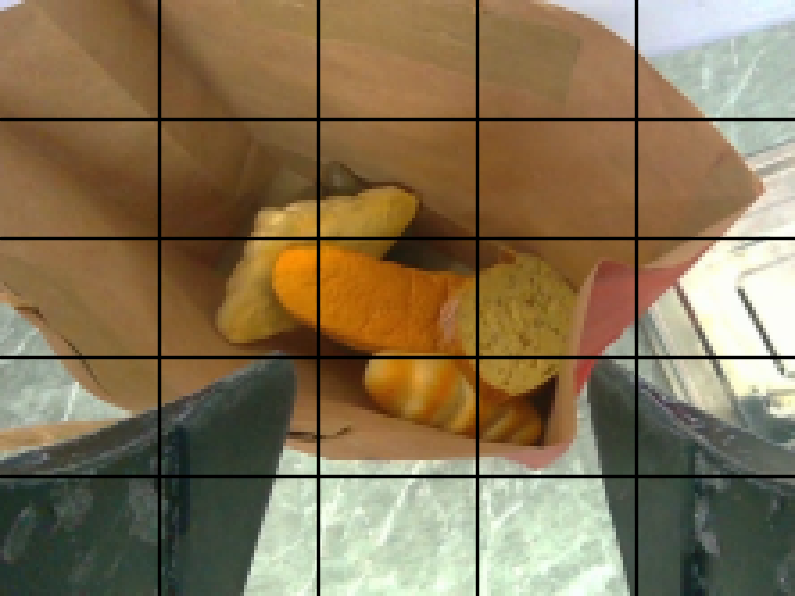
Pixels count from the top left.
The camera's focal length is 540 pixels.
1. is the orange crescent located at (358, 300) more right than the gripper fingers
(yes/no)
No.
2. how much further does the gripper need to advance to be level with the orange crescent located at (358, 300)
Around 121 millimetres.
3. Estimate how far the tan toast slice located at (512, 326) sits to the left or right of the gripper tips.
37 millimetres right.
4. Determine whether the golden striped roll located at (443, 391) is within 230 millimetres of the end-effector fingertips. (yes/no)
Yes.
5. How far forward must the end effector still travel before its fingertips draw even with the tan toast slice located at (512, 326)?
Around 110 millimetres.
